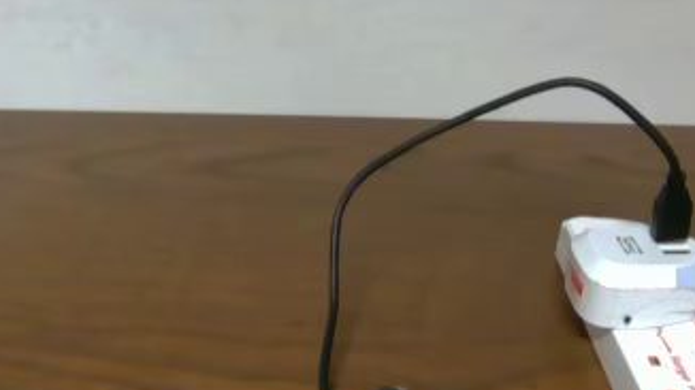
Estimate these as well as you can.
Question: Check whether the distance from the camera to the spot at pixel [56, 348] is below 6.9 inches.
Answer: nope

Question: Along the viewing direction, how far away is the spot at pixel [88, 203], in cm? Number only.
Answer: 47.4

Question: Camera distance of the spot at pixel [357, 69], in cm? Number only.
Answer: 59.1

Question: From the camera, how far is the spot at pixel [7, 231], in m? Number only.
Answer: 0.443

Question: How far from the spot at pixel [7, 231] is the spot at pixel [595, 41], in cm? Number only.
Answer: 46.8

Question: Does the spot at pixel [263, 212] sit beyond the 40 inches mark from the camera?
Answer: nope

